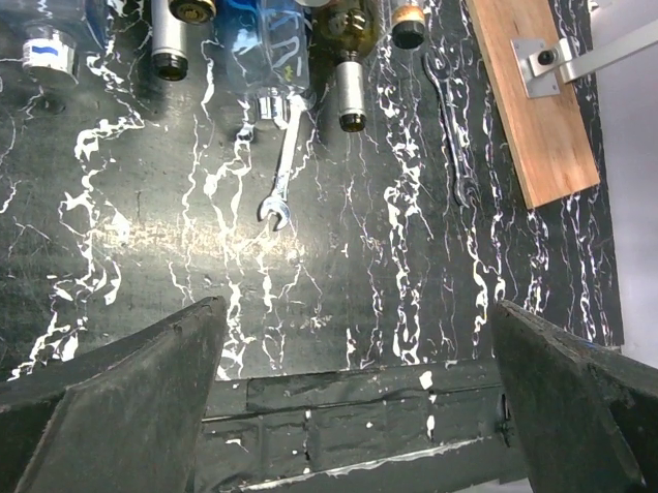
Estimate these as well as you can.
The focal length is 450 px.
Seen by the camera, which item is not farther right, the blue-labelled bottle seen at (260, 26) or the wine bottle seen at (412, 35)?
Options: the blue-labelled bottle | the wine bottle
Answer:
the blue-labelled bottle
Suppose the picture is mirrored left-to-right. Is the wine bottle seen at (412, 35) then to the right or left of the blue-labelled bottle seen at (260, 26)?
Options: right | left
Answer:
left
